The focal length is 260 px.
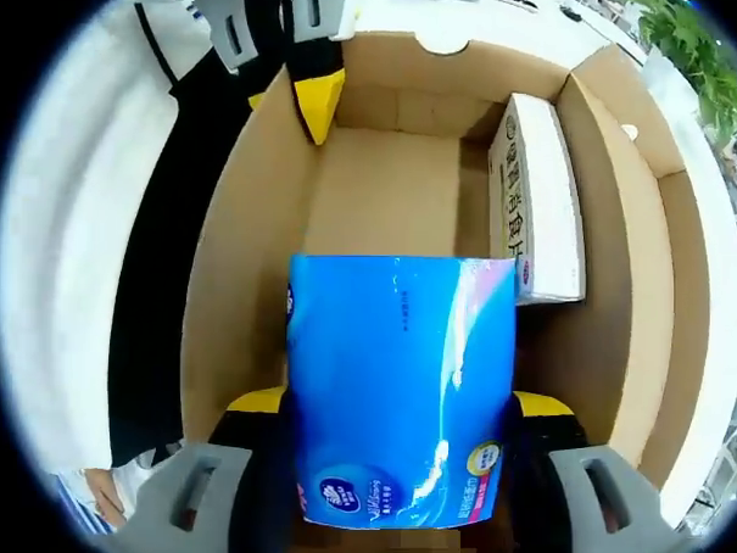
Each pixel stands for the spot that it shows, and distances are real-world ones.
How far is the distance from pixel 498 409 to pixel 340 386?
0.064m

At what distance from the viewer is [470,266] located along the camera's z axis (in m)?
0.093

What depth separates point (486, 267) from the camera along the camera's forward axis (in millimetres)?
93

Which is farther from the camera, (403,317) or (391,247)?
(391,247)

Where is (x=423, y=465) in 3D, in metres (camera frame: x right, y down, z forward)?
(0.021, 0.078, 0.083)

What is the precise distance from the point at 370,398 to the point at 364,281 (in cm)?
4.5

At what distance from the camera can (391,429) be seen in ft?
0.287

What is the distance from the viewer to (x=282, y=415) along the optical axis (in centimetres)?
8.3

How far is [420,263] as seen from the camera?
0.310 ft

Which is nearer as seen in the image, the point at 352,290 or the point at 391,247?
the point at 352,290

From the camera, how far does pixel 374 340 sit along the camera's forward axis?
0.093 meters

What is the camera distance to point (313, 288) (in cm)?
9.6

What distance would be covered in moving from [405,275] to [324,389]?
53 mm

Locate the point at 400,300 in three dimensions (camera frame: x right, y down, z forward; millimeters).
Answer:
(12, 9, 94)

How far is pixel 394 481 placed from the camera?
83mm

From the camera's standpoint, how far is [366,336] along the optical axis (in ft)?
0.307

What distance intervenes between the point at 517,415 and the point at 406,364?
1.97 inches

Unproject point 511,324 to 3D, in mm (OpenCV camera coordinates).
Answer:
(57, 19, 91)

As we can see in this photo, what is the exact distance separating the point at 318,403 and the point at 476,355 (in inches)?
2.53
